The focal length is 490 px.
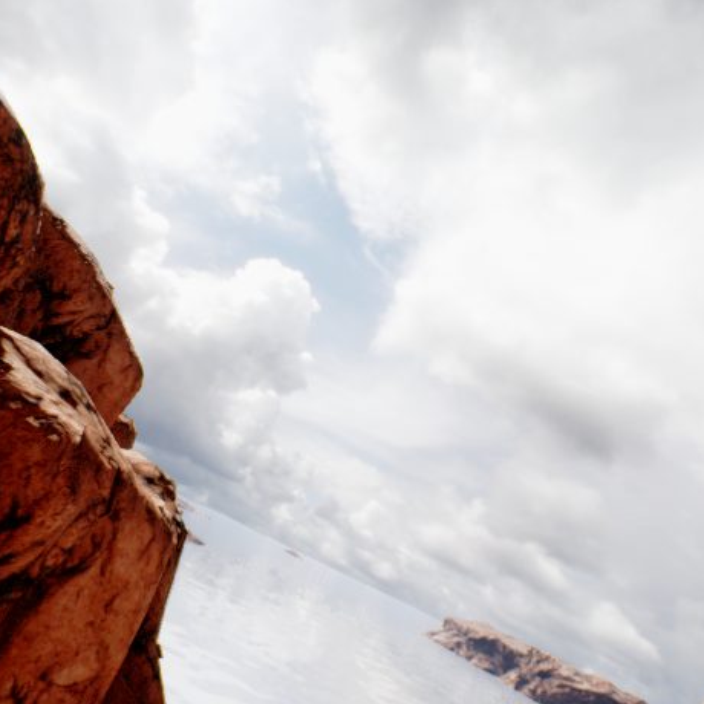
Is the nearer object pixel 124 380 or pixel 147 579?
pixel 147 579

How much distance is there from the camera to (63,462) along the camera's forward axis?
13409mm

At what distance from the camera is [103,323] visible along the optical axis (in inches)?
1140

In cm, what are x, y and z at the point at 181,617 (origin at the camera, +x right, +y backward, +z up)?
(-2323, -6444, -3534)

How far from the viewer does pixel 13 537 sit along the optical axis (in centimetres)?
1224

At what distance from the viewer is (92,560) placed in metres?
17.3

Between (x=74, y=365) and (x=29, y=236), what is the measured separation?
14.3 metres

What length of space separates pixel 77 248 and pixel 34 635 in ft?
61.9

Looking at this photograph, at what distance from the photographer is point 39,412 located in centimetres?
1321

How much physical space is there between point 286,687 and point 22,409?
58.6m

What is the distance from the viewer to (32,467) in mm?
12305

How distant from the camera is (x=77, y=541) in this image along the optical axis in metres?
15.3

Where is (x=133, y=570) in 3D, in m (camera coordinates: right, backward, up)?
(-9.24, -19.90, -9.08)

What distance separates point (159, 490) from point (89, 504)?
19.2 metres

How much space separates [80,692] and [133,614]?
3.17 metres

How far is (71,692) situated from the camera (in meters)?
17.1

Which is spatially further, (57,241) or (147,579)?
(57,241)

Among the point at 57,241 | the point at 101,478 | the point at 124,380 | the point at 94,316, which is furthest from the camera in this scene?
the point at 124,380

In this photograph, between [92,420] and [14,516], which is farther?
[92,420]

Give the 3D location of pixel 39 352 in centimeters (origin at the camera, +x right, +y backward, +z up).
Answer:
(-1153, -1684, -1)

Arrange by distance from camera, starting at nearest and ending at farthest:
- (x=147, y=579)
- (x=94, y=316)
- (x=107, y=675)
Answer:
(x=107, y=675) → (x=147, y=579) → (x=94, y=316)

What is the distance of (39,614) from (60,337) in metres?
15.1

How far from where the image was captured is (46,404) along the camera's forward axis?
13694mm
